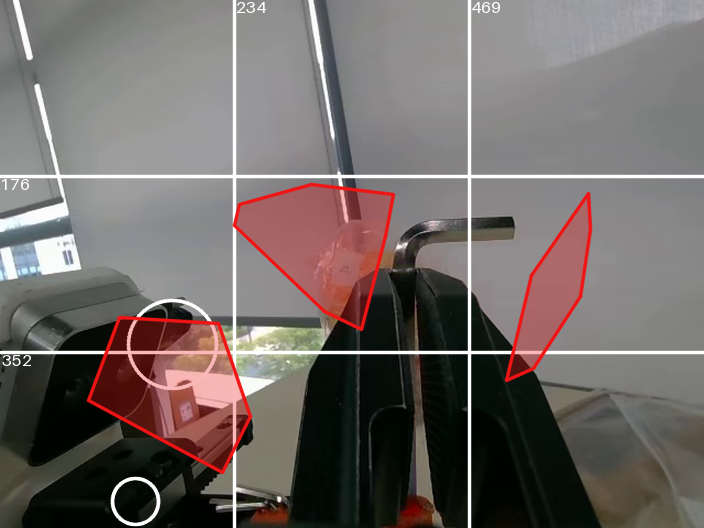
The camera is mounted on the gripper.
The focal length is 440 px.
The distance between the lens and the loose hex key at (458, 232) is 10.0 cm.
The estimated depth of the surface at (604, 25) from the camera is 52.2 cm.
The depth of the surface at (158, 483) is 13.7 cm.
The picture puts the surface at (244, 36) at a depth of 84.4 cm.
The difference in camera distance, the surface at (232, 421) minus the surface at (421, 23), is -46.6 cm.
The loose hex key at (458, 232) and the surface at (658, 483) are 35.9 cm apart.
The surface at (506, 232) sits 10.2 cm from the camera.
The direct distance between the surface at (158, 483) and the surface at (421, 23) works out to 70.5 cm.
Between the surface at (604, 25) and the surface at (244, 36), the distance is 62.3 cm.
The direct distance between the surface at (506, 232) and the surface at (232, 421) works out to 15.1 cm.
